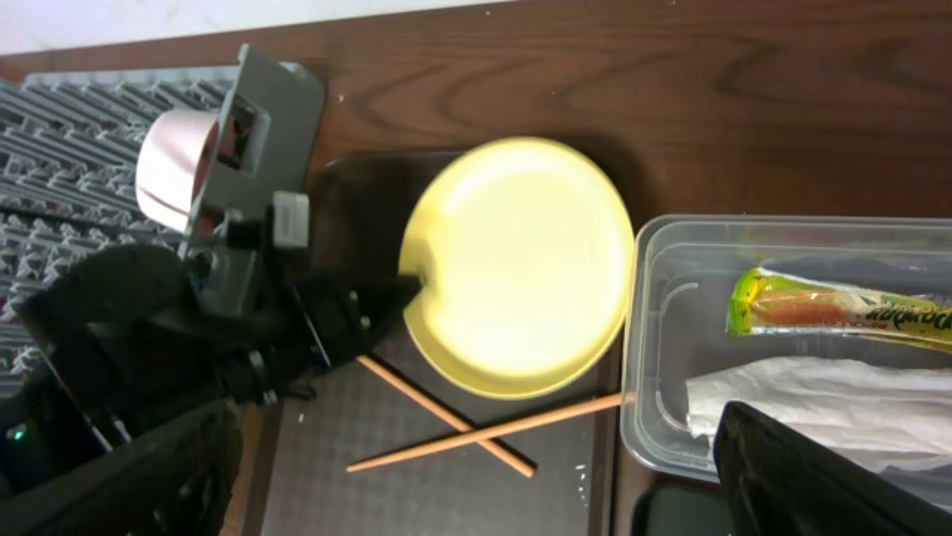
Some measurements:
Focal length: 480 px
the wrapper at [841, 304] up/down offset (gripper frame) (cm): down by 7
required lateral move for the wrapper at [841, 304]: right
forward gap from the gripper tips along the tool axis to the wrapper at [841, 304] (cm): 18
